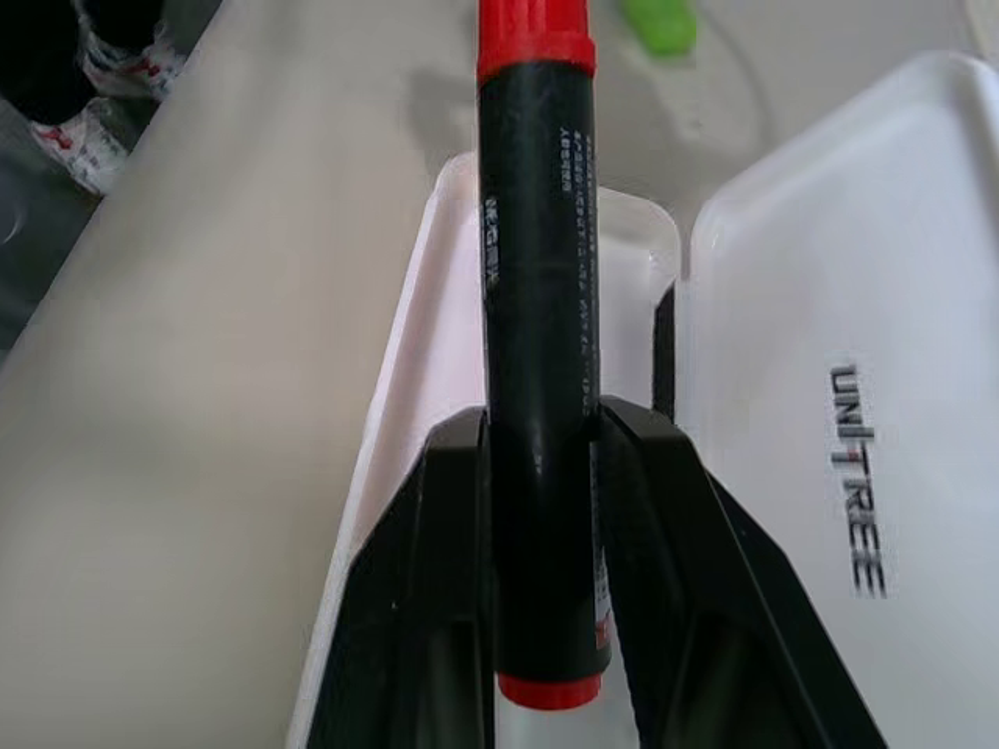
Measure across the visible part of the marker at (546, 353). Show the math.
Physical size: about 1.7 cm
Edges: (487, 355), (598, 353)
Size in pixels = sqrt((598 - 487)^2 + (355 - 353)^2) = 111 px
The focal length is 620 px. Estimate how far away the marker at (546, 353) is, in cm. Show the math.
Depth = focal length * physical size / size in pixels = 620 * 1.7 / 111 = 9.5 cm
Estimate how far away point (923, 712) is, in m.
0.111
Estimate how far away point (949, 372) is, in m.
0.130
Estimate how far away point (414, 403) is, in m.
0.195
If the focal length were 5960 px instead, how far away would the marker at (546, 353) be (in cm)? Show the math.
Depth = focal length * physical size / size in pixels = 5960 * 1.7 / 111 = 91.3 cm
